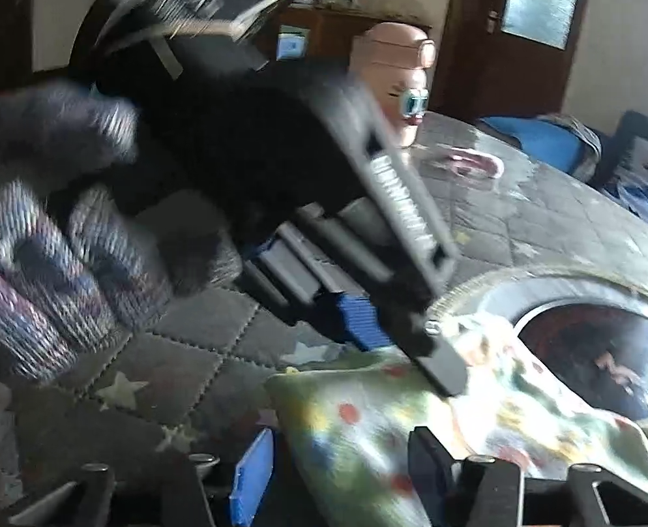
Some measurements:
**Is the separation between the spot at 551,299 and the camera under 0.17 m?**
No.

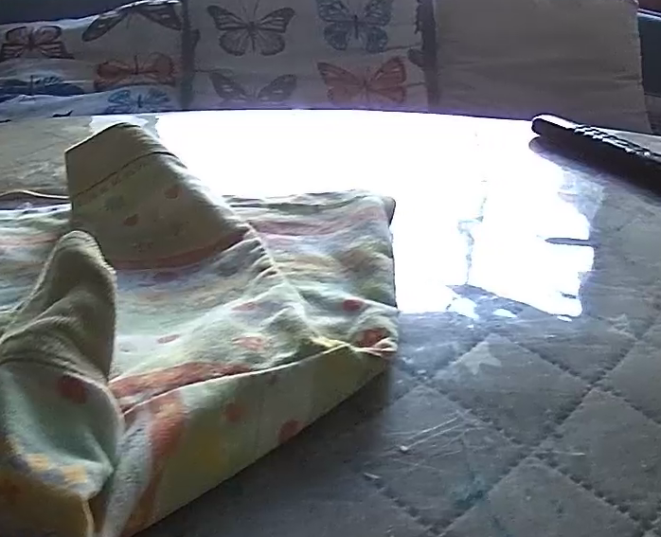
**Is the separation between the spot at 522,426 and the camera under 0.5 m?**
Yes.

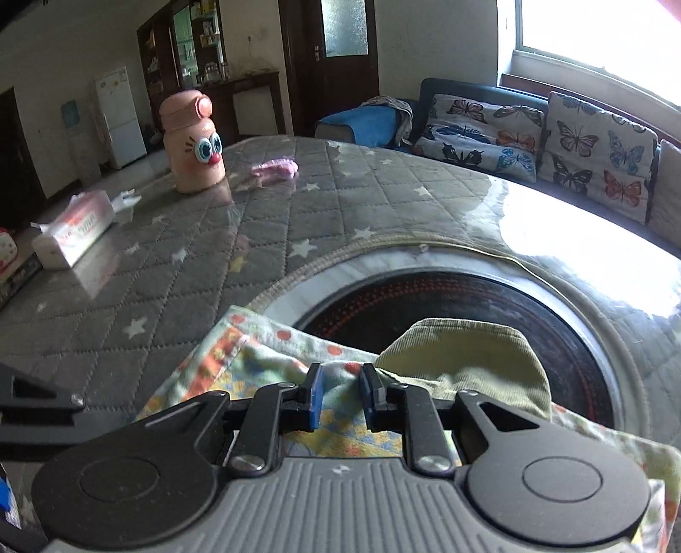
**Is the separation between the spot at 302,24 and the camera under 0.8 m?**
No.

